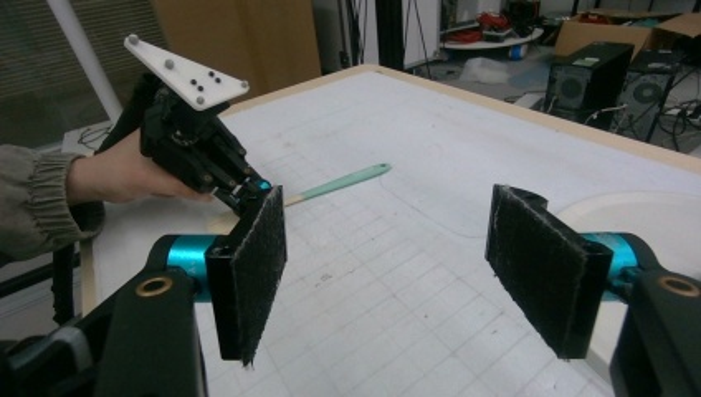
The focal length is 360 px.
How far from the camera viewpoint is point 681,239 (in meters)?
0.258

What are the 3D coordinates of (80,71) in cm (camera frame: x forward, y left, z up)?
(217.6, 165.6, 76.6)

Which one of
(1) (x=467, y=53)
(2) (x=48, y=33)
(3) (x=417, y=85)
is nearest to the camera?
(3) (x=417, y=85)

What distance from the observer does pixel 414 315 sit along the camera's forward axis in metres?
0.249

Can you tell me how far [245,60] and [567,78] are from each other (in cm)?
148.2

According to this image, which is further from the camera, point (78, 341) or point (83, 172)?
point (83, 172)

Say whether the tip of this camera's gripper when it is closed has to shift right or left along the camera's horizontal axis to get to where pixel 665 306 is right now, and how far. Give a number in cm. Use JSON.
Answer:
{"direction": "right", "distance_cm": 4.0}

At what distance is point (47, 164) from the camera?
32.8 cm

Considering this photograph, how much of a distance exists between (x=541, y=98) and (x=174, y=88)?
5.761ft

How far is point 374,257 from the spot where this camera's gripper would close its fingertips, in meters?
0.191

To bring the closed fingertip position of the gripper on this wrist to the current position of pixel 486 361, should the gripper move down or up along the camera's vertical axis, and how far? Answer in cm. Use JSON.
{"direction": "down", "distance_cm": 9.3}

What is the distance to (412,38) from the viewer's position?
7.763ft

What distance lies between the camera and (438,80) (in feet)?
8.113

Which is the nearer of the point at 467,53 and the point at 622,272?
the point at 622,272

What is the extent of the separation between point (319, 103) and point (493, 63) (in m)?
2.263

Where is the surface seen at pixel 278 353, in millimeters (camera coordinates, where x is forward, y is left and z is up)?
(238, 48, -103)

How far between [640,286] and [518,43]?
2995mm

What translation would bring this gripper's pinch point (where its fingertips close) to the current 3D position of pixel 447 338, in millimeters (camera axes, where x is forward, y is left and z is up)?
(120, -53, -85)

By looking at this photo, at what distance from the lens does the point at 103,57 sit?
2.141 m

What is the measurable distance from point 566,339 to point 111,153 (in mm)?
381

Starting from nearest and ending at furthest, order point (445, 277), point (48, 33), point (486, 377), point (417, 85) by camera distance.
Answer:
1. point (486, 377)
2. point (445, 277)
3. point (417, 85)
4. point (48, 33)

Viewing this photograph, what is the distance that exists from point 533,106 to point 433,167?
57.85 inches

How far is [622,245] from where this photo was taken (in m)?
0.074

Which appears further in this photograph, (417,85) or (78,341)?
(417,85)

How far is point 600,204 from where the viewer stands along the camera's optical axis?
299mm

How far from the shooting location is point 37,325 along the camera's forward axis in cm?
109.5

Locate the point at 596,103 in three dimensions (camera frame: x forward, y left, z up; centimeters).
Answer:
(147.4, -101.1, 38.9)
